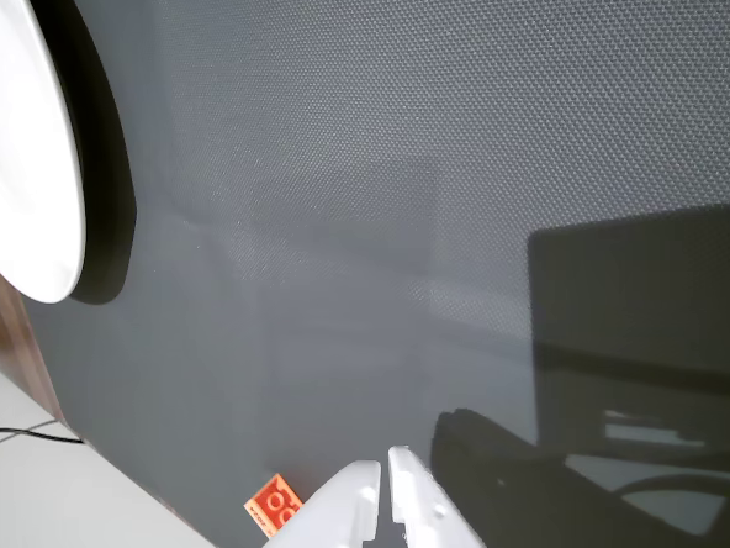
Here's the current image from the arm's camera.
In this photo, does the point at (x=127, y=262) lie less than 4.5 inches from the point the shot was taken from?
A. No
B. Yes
A.
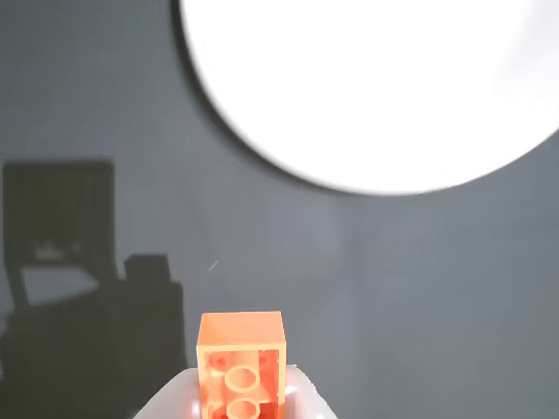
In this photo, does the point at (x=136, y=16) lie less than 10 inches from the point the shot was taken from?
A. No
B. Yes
B.
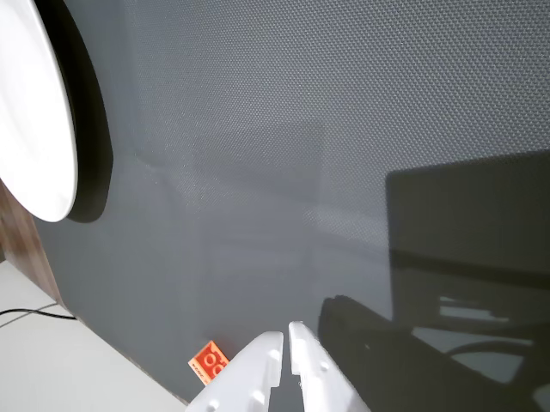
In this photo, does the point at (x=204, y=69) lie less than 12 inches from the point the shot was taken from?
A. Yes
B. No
A.
